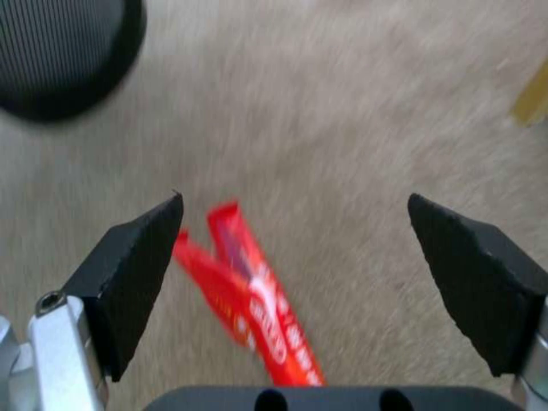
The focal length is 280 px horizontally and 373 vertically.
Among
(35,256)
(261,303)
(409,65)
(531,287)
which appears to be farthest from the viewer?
(409,65)

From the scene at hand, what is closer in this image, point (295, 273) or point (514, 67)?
point (295, 273)

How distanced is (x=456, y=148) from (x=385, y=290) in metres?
0.16

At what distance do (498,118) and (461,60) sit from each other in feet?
0.27

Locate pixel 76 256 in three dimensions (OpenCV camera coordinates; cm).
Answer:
(-20.3, 4.0, 27.7)

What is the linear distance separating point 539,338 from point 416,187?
23.4 cm

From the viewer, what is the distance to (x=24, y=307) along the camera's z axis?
259 mm

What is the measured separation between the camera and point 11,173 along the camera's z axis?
12.97 inches

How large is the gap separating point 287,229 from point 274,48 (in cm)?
22.0

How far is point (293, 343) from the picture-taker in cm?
19.8

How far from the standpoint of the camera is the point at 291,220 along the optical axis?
278mm

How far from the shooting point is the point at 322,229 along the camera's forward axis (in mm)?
272

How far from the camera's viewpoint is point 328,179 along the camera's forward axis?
0.966 feet

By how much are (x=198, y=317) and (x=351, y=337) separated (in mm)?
133

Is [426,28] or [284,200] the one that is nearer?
[284,200]

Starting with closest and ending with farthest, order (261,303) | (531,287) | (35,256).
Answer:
(531,287) → (261,303) → (35,256)

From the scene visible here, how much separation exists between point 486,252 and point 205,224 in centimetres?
24.1

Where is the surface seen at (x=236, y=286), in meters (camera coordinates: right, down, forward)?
(-0.030, 0.049, 0.218)

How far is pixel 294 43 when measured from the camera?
392 mm

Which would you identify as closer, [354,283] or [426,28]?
[354,283]

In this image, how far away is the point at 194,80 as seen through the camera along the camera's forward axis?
37.4 centimetres

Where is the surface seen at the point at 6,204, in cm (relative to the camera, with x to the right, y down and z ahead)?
(-30.7, 0.0, 31.0)

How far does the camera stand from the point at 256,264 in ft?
0.75
